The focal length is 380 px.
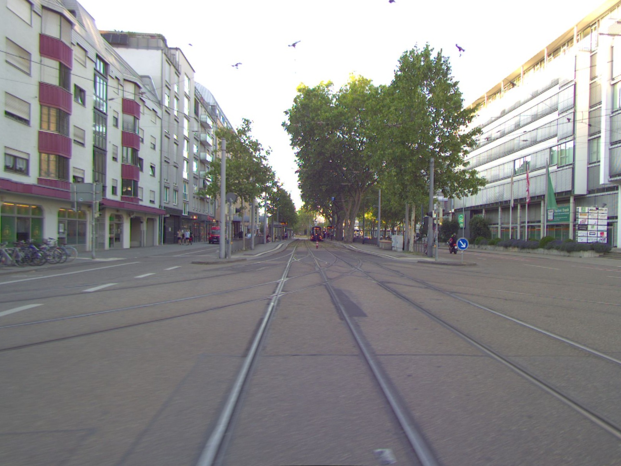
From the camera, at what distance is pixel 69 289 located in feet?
32.6

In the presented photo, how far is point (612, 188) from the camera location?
40.1 m

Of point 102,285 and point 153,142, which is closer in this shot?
point 102,285

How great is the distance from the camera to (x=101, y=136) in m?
31.4

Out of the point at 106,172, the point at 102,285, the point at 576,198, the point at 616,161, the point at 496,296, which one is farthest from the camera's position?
the point at 576,198

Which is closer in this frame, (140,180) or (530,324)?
(530,324)

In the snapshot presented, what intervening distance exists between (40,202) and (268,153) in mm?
14895

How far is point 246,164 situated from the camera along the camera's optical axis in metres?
28.2

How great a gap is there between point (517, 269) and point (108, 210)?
30.4m

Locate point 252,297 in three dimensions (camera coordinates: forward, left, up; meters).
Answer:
(9.22, 1.37, -1.48)

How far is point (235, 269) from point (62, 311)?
8.61 metres

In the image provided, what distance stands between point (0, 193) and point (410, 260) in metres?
22.4

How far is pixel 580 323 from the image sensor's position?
269 inches

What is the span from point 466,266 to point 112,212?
2864cm

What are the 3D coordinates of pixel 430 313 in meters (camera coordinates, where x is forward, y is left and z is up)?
(7.61, -2.42, -1.56)

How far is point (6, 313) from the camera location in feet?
23.2

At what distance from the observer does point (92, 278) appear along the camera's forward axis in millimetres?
12415

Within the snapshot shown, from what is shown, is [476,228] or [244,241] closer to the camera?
[244,241]

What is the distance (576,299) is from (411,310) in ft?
16.4

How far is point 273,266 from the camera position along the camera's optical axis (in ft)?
56.7

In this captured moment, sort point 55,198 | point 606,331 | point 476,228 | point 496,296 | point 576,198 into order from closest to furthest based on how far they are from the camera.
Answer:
point 606,331
point 496,296
point 55,198
point 576,198
point 476,228

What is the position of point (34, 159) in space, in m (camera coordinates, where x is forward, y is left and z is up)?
(23.17, 16.25, 4.15)

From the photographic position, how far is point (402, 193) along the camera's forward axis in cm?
2766
